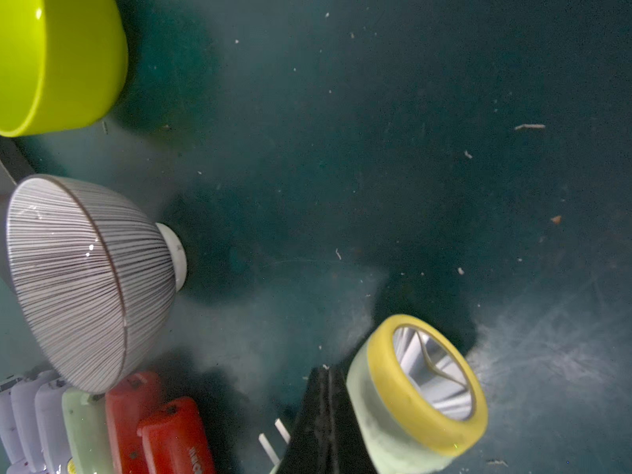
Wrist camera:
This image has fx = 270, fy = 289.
If you measured straight from the surface at (544, 341) to the pale flashlight near (405, 394) with a ruler, what would you get? Use inches.
Answer: 2.5 inches.
How far do you reckon the surface at (523, 160) is from the surface at (258, 338)? Use inches.
Answer: 6.4 inches.
Please report the distance between the lens and the surface at (258, 338). Use inches.
Answer: 6.8 inches.
camera to the pale flashlight near (405, 394) distance pls
Use inches.
Answer: 3.6 inches.
